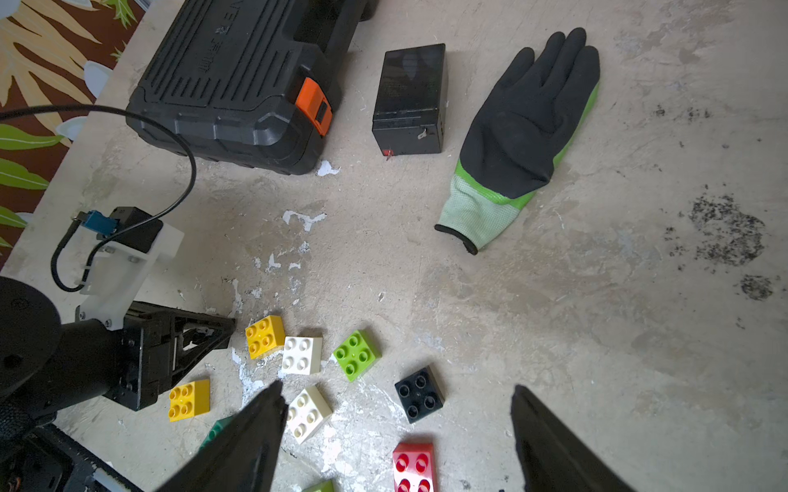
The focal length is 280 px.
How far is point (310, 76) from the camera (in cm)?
31.0
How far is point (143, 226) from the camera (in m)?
0.24
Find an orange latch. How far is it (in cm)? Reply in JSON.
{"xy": [313, 106], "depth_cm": 31.5}
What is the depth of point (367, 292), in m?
0.29
